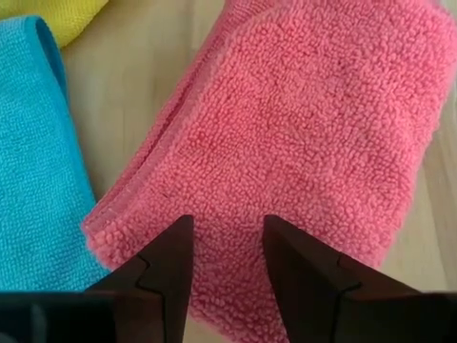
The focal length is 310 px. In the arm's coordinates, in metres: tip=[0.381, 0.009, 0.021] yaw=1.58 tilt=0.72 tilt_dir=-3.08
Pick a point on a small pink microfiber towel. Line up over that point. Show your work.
Small pink microfiber towel: pixel (294, 128)
Going straight down, the gripper lands at: (235, 226)
Offset right in the picture ≈ 0.023 m
Offset up in the picture ≈ 0.037 m
Picture right, in the arm's axes = (cos(yaw), sin(yaw)) = (cos(1.58), sin(1.58)) = (-0.009, 1.000)
Picture up, in the arm's axes = (-sin(yaw), cos(yaw)) = (-1.000, -0.009)
Move = offset right × picture right + offset up × picture up = 0.023 × (-0.009, 1.000) + 0.037 × (-1.000, -0.009) = (-0.037, 0.023) m
New position = tip + move = (0.381, 0.009) + (-0.037, 0.023) = (0.344, 0.032) m
Length of the move = √((-0.037)² + 0.023²) = 0.044 m
Lined up already (within 0.02 m)? 0.044 ≥ 0.02, so no
